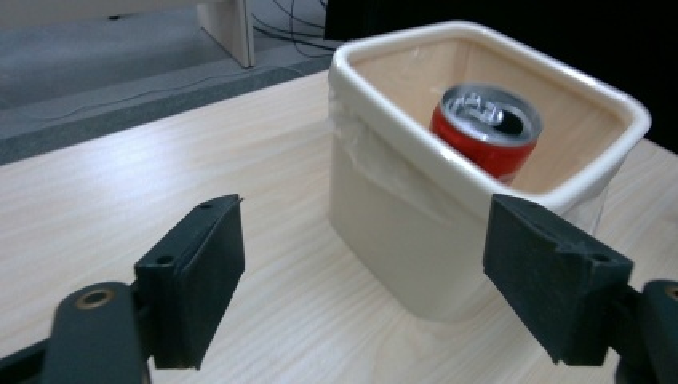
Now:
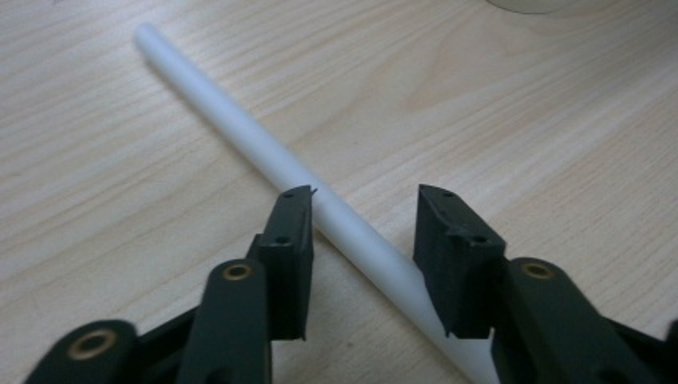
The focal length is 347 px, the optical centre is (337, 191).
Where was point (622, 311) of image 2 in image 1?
out of view
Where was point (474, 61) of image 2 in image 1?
[398, 368]
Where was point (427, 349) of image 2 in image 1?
out of view
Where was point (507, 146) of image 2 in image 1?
out of view
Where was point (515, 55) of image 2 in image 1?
[424, 360]
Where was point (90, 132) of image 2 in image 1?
out of view
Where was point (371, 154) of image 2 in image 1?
out of view
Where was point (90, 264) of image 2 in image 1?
out of view
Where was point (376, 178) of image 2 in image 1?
out of view
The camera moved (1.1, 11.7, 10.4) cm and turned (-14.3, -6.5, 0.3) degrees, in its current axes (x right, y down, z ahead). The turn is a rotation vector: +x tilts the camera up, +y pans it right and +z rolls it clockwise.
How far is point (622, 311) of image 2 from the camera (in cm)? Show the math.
Same point in image 1: out of view, so can't triangulate
Depth by eye ≈ 10.3 cm
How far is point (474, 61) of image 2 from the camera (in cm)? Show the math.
Same point in image 1: (398, 368)
Lens distortion: small
With the camera's turn undone = (398, 368) rotated by (14.3, 6.5, -0.3) degrees = (433, 272)
Shift in y = 272 - 61 = 211 px
Pixels from centre = 272 - 191 = 81 px
Depth = (focal length × move down - pixels from centre × move ahead) / shift = (347 × 11.7 - 81 × 10.4) / 211 = (4059.9 - 842.4) / 211 = 3217.5 / 211 = 15.2 cm
